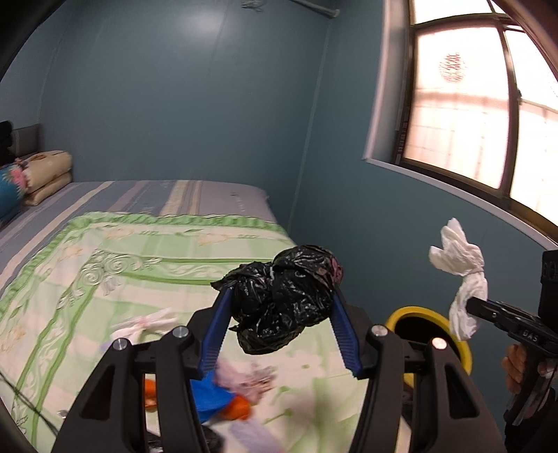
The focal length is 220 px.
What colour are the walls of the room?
Dark blue-grey
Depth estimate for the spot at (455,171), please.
60.7 centimeters
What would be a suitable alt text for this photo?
A gripper holds a crumpled black plastic bag over a bed in a room with a large window.
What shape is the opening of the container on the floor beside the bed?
The opening is round.
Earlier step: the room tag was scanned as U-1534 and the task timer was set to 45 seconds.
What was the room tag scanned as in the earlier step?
The room tag was scanned as U-1534.
